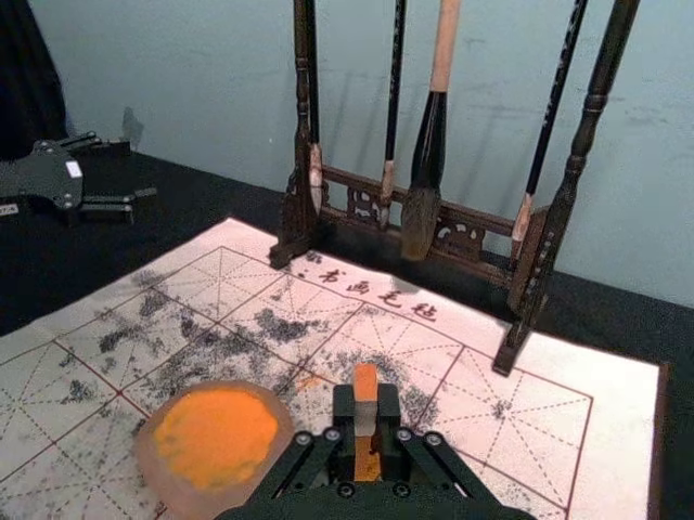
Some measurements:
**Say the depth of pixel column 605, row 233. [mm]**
Approximately 420 mm.

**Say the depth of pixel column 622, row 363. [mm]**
Approximately 342 mm.

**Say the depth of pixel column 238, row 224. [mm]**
Approximately 547 mm.

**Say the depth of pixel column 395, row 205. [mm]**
Approximately 509 mm.

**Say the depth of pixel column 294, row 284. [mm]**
Approximately 441 mm.

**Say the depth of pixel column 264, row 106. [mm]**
Approximately 588 mm.

